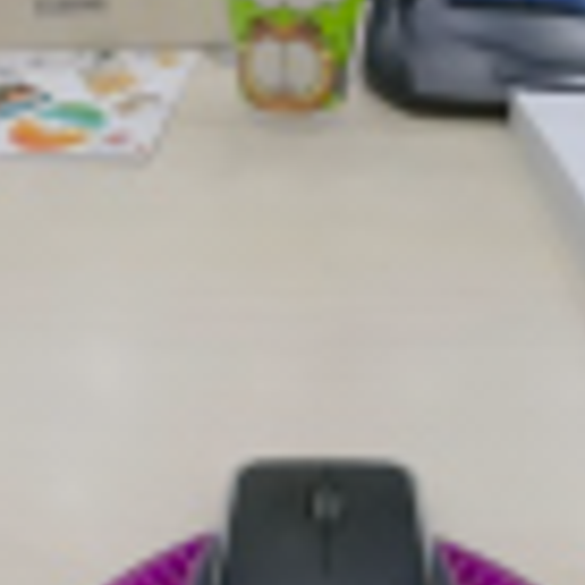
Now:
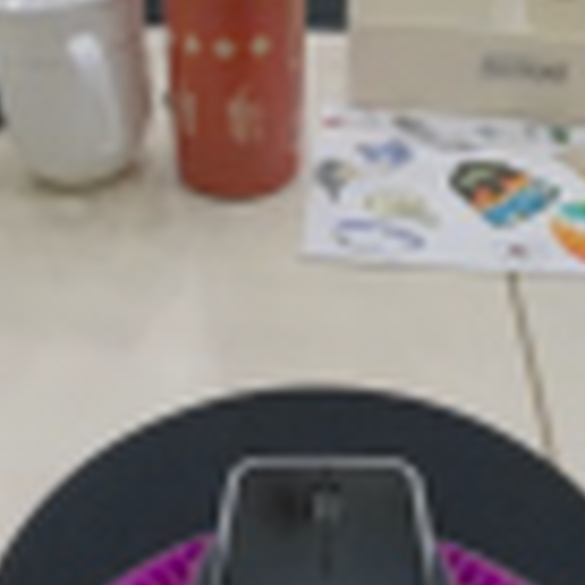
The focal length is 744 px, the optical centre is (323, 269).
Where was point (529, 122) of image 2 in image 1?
[81, 50]
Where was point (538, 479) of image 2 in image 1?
out of view
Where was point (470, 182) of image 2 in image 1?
out of view
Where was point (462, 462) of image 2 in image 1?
out of view
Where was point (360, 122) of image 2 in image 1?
out of view
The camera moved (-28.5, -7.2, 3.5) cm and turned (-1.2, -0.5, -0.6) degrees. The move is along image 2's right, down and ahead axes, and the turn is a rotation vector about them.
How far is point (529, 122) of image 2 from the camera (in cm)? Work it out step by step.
In image 1: (81, 50)
Lens distortion: too large to triangulate
Depth by eye ≈ 44.0 cm
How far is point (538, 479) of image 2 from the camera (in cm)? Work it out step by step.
In image 1: out of view, so can't triangulate
Depth by eye ≈ 24.2 cm
